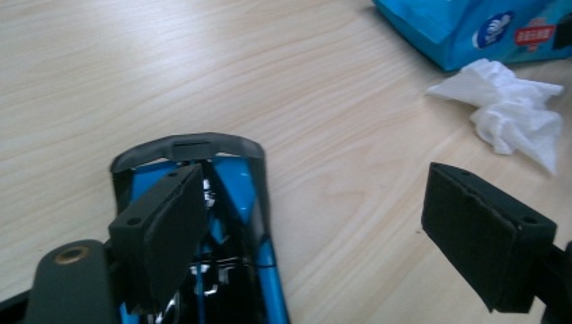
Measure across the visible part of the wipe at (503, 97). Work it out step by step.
Physical span ≈ 4.9 cm
Edges: (488, 140), (513, 73)
Span in the image = √((513 - 488)² + (140 - 73)²) = 72 px
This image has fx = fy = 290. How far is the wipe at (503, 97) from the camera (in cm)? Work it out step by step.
Distance = focal length × physical span / span in the image = 290 × 4.9 / 72 = 19.7 cm
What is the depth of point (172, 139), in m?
0.14
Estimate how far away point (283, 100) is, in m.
0.21
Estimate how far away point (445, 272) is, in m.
0.16
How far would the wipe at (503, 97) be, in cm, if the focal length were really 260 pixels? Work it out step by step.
Distance = focal length × physical span / span in the image = 260 × 4.9 / 72 = 17.7 cm
